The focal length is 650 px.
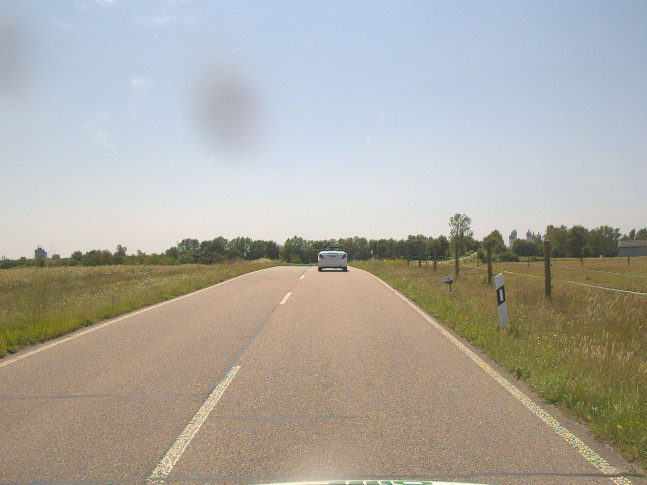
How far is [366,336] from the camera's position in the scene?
33.4ft

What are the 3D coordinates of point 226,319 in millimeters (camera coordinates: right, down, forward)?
(-1852, 1405, 12596)

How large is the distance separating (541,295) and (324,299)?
5.54 metres

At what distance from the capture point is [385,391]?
21.6 feet

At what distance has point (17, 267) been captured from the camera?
33454 millimetres

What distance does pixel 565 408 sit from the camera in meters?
5.89

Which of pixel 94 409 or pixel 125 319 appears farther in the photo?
pixel 125 319

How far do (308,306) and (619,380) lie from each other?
9413mm

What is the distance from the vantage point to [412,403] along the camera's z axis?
6168mm

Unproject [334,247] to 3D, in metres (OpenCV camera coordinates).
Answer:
(0.61, 0.28, 36.52)

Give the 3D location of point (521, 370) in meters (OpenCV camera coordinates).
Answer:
(2.28, 1.41, 7.48)

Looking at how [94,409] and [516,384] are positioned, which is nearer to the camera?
[94,409]

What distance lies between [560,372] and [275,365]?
324cm

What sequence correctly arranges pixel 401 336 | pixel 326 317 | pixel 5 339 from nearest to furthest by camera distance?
pixel 5 339, pixel 401 336, pixel 326 317

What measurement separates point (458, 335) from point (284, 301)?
6568 millimetres

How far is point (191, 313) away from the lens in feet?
45.4

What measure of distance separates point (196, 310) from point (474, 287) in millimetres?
7578

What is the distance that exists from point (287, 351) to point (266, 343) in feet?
2.49

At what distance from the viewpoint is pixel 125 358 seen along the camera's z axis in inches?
336

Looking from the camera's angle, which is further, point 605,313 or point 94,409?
point 605,313

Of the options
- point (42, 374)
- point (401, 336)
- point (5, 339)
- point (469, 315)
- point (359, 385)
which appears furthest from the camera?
point (469, 315)

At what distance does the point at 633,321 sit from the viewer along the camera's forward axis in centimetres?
954

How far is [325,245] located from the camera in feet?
126
